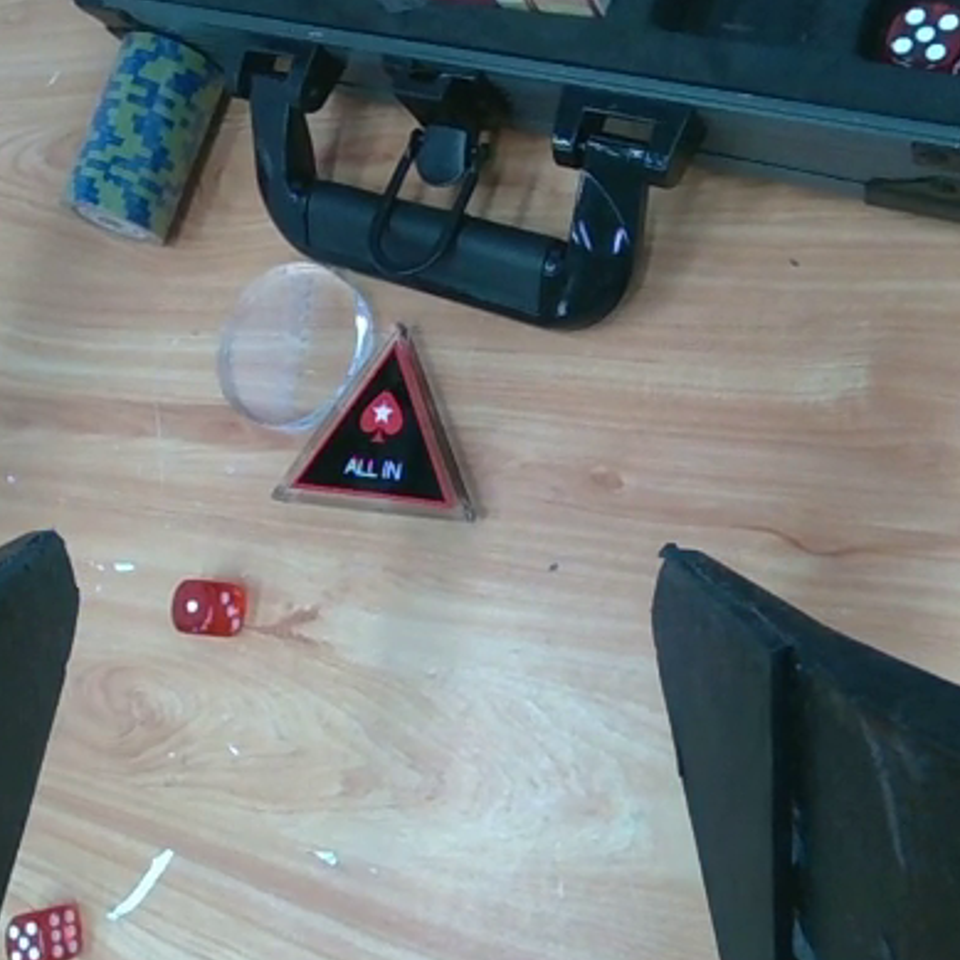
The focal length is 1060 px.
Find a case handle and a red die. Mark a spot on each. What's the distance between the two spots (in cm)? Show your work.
Case handle: at (517, 272), depth ≈ 30.8 cm
Red die: at (931, 33), depth ≈ 24.5 cm
Difference in the image plane ≈ 10.1 cm
Depth difference = 30.8 - 24.5 = 6.3 cm
Distance = √(difference in the image plane² + depth difference²) = √(10.1² + 6.3²) = 11.9 cm
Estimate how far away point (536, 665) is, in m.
0.302
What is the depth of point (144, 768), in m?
0.354
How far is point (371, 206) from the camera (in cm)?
33.4
